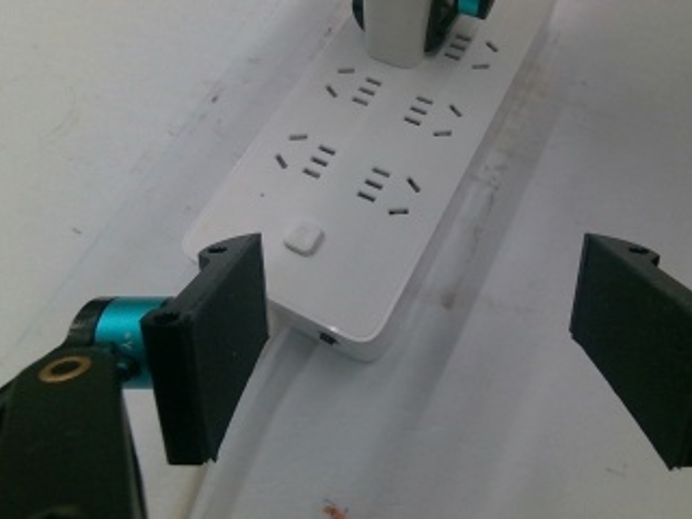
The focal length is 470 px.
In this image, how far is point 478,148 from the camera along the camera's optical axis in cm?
19.5

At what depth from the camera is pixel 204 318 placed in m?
0.078

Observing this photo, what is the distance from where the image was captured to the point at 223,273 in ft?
0.289

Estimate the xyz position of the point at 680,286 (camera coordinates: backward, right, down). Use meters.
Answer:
(-0.079, 0.059, 0.005)

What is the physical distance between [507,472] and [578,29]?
23.8cm

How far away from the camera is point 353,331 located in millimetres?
159

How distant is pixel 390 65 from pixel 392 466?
16.9 cm

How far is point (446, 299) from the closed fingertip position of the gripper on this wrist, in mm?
84

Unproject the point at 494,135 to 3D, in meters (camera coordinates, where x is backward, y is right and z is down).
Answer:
(-0.216, 0.070, -0.059)

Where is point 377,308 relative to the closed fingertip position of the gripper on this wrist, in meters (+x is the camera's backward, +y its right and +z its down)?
(-0.051, -0.007, 0.010)

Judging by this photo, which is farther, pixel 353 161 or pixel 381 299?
pixel 353 161

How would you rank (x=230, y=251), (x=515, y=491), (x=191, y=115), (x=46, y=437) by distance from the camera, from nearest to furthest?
(x=46, y=437)
(x=230, y=251)
(x=515, y=491)
(x=191, y=115)

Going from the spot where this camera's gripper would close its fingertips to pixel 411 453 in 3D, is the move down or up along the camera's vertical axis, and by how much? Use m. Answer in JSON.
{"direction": "down", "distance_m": 0.063}

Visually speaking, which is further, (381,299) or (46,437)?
(381,299)

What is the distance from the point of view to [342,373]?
0.598 feet

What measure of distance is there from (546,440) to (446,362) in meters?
0.045

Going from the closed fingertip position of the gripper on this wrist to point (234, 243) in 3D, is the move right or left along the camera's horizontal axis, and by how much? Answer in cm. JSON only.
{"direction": "left", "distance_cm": 4.3}

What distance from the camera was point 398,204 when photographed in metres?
0.180

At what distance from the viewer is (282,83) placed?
0.831 ft

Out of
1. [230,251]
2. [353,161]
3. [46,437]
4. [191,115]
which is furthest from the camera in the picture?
[191,115]

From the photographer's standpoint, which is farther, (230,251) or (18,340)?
(18,340)

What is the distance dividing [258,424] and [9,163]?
0.188 metres

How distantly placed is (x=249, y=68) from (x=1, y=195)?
0.138m

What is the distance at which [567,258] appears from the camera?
7.67 inches

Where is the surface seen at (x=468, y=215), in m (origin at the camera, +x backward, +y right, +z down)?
(-0.208, 0.055, -0.020)

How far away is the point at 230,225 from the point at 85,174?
0.105m

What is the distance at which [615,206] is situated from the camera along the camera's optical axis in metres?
0.204
